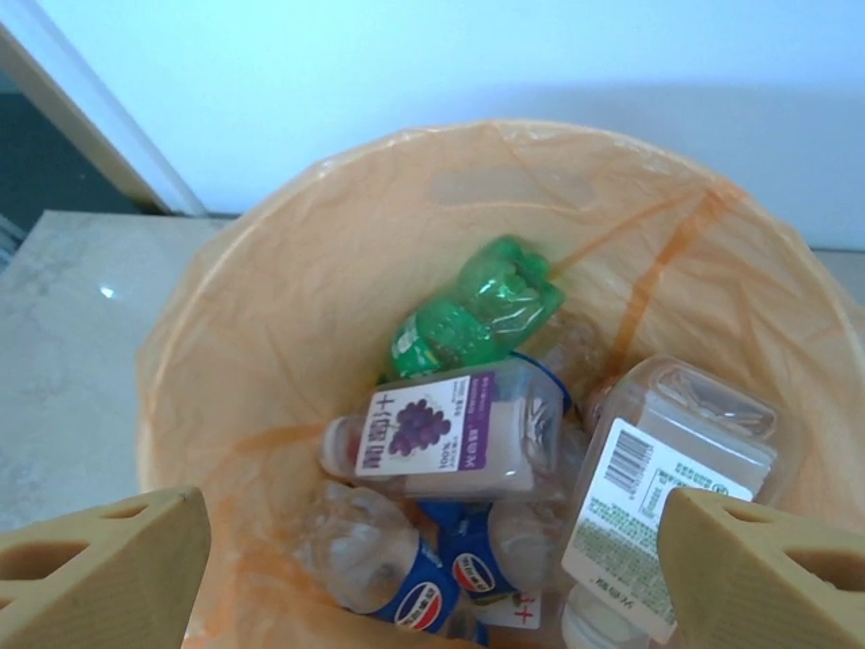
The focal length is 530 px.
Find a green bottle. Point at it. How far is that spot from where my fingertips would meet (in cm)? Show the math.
Where the fingertips would meet: at (433, 513), depth: about 9.4 cm
Green bottle: at (500, 298), depth: about 29.9 cm
Forward = object depth - fingertip depth = 29.9 - 9.4 = 20.5 cm
Right of the fingertips: about 3.9 cm
Down from the fingertips: about -4.7 cm
Total distance = sqrt(forward^2 + right^2 + down^2) = sqrt(20.5^2 + 3.9^2 + (-4.7)^2) = 21.4 cm
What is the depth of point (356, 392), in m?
0.37
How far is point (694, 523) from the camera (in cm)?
8.2
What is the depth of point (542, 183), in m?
0.27
